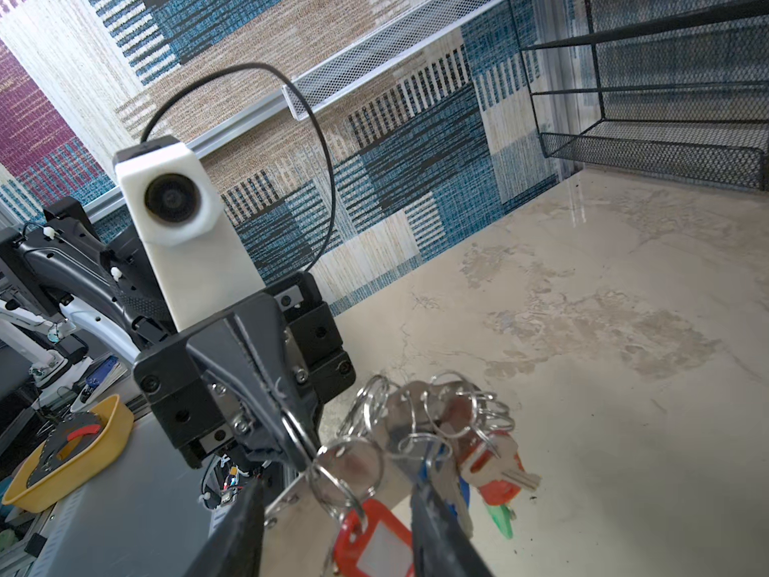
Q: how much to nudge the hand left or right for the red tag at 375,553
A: 1.1 centimeters right
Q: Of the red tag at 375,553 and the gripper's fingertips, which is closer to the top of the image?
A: the gripper's fingertips
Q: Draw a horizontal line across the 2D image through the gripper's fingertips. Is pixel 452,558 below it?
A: yes
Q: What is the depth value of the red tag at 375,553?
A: 9.1 centimeters
